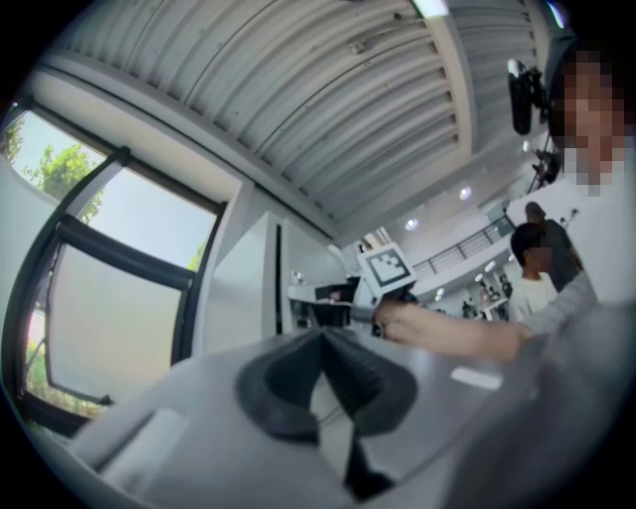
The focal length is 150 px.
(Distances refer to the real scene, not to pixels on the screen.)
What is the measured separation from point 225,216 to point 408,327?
3.678 feet

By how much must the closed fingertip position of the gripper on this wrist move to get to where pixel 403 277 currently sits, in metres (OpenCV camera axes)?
(0.102, -0.024, 0.069)

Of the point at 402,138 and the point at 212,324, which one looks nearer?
the point at 212,324

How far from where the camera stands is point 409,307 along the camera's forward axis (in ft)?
0.597

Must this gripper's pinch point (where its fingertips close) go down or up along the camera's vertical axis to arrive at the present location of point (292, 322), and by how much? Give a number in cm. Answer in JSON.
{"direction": "down", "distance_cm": 5.4}

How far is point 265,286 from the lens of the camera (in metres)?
0.261

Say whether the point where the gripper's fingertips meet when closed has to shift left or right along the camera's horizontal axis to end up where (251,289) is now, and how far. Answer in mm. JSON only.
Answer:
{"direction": "left", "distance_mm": 140}

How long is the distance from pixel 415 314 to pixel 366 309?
7.5 centimetres

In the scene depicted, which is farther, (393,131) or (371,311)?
(393,131)

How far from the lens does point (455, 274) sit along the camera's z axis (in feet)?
16.219

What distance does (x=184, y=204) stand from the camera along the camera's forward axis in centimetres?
84.1

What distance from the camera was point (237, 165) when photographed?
949mm

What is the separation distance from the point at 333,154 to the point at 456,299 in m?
7.401

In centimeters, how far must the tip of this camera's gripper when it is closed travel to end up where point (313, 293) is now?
10.6

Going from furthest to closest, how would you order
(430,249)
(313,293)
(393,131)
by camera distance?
(430,249)
(393,131)
(313,293)

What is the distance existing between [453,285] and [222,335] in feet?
25.739

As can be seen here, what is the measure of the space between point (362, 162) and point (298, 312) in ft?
4.910

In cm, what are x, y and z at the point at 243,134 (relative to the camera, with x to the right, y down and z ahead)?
(-59.8, -96.1, 92.6)

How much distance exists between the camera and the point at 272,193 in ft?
4.037

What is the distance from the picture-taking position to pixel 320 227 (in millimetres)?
1688

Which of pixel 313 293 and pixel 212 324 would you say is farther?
pixel 212 324

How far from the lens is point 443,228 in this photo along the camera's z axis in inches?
209.61

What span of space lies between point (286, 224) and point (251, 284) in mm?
181

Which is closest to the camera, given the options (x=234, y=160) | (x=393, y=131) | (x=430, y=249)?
(x=234, y=160)

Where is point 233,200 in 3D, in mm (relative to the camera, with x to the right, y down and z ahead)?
(-608, -389, 938)

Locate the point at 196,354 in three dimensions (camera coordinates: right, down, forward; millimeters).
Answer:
(-546, 441, 479)

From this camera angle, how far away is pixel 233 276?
372mm
